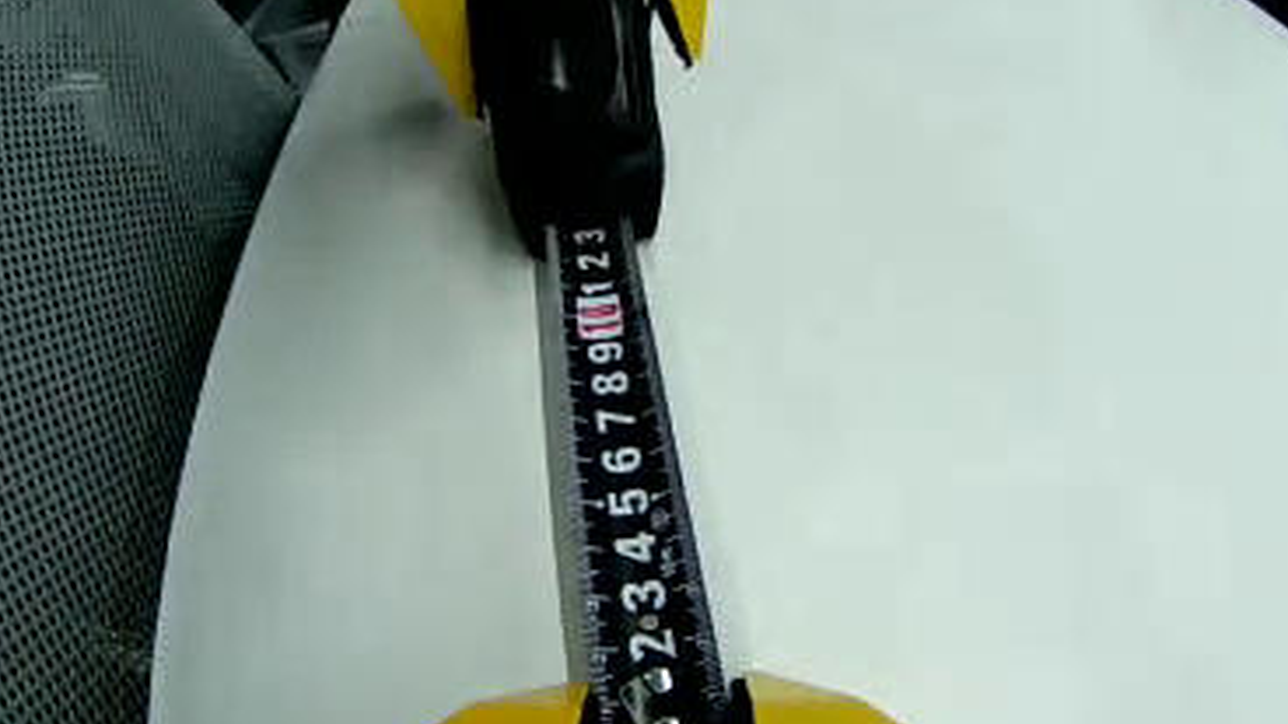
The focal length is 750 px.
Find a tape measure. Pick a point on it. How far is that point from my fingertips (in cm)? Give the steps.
Where the fingertips would meet: at (667, 679), depth ≈ 12.5 cm
Tape measure: at (628, 547), depth ≈ 13.7 cm
Ahead = object depth - fingertip depth = 13.7 - 12.5 = 1.2 cm
Right of the fingertips ≈ -0.7 cm
Down from the fingertips ≈ -2.2 cm
Straight-line distance = √(ahead² + right² + down²) = √(1.2² + (-0.7)² + (-2.2)²) = 2.6 cm
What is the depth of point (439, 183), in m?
0.235
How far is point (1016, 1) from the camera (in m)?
0.309
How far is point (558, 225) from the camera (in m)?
0.196
